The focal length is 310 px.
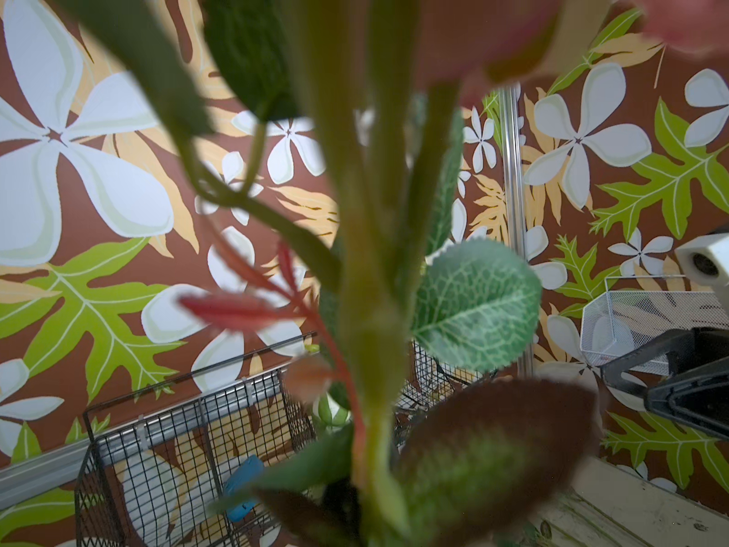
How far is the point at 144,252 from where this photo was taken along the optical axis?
38.4 centimetres

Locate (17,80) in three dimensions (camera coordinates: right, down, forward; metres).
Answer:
(-0.361, -0.188, 0.315)

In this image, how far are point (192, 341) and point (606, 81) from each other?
34.75 inches

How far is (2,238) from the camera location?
317mm

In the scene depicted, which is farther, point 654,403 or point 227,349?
point 227,349

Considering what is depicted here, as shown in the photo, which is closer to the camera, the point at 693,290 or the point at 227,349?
the point at 227,349

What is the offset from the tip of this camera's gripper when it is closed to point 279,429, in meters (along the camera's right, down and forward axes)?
(-0.136, 0.185, 0.401)

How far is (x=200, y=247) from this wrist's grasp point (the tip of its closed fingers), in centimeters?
40.1

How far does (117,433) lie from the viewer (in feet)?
1.170

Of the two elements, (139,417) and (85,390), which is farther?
(139,417)

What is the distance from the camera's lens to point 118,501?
382 mm

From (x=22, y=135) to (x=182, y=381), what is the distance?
0.312 metres

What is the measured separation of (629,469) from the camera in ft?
2.405

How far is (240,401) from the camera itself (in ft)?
1.412

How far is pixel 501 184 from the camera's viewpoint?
807mm

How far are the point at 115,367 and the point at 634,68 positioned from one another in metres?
0.970

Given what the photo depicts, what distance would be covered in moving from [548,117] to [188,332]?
855 millimetres

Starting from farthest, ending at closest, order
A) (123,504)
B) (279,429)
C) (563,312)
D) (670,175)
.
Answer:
(563,312), (670,175), (279,429), (123,504)

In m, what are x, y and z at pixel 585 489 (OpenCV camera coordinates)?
(0.469, 0.428, 0.652)

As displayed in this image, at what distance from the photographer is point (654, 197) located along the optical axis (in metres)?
0.594

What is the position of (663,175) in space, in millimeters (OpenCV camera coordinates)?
(567, -174, 577)

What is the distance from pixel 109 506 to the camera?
0.360 m

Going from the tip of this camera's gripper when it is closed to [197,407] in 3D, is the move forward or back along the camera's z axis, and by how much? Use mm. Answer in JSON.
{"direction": "forward", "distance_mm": 306}

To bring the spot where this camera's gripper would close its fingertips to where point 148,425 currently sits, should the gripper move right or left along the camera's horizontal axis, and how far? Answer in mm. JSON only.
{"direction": "left", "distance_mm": 260}

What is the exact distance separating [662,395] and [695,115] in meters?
0.591

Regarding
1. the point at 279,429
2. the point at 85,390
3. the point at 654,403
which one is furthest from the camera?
the point at 279,429

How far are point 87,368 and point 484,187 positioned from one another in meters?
0.809
